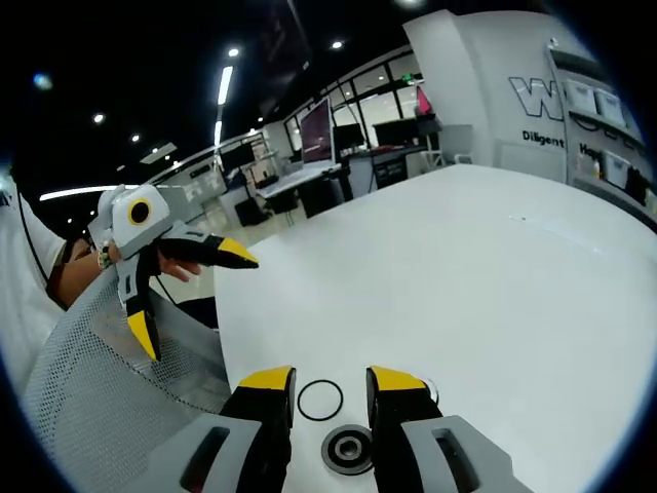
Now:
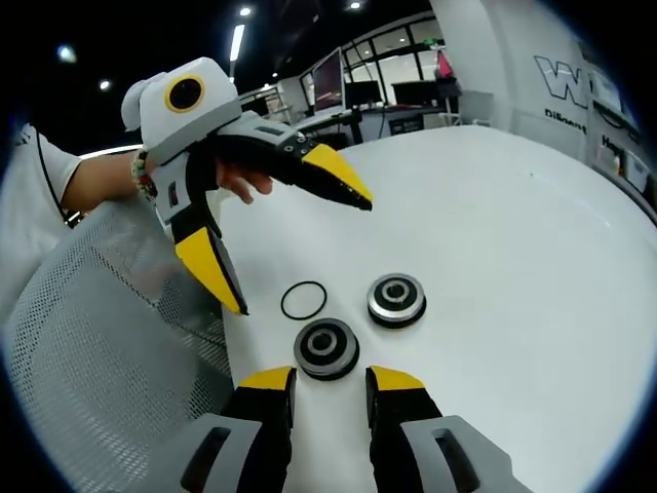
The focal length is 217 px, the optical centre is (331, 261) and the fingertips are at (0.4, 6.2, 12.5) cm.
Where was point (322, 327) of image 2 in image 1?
[348, 434]
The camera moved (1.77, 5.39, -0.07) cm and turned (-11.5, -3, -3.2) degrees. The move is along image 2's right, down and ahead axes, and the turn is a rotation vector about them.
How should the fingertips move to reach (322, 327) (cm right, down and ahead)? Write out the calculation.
Match in image 1: (348, 434)
Lens distortion: too large to triangulate
Depth by eye: about 14.3 cm
Right of the camera: about -0.6 cm
Down from the camera: about 4.5 cm
From the fingertips = (right, down, depth) - fingertips = (-0.6, 4.5, 14.3) - (0.4, 6.2, 12.5) = (-1.0, -1.7, 1.8) cm
Between the fingers? no
